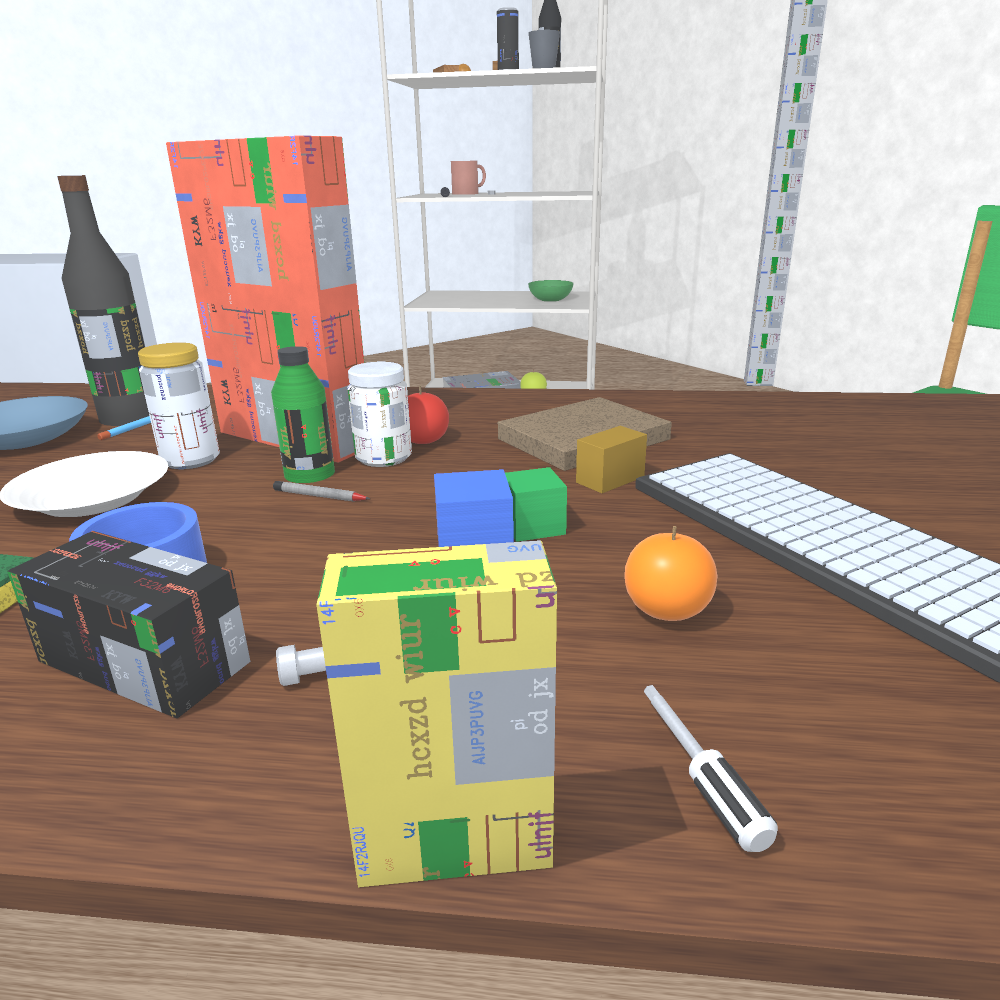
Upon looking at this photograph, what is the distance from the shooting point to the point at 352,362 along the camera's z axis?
2.668 feet

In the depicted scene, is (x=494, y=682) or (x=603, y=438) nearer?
(x=494, y=682)

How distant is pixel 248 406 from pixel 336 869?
2.113 feet

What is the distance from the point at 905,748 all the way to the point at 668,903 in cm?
18.0

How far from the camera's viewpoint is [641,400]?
102.0 centimetres

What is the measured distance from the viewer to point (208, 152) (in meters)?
0.762

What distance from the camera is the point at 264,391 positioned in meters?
0.854

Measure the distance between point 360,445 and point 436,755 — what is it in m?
0.537

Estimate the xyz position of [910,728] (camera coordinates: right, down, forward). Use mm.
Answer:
(241, 134, 429)

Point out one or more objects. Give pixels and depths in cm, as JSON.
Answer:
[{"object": "keyboard", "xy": [847, 553], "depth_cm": 58.6}, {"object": "box", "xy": [270, 271], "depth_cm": 77.6}]

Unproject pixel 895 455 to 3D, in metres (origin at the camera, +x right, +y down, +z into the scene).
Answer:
(0.441, -0.050, 0.816)

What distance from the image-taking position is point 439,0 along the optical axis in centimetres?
362.1

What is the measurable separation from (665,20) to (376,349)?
2088 mm

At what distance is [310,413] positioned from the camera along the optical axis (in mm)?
750

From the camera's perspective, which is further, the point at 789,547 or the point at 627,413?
the point at 627,413

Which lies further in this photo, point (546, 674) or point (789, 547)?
point (789, 547)

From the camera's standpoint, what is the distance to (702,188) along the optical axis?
11.024 ft

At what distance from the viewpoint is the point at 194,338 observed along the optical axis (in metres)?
3.468
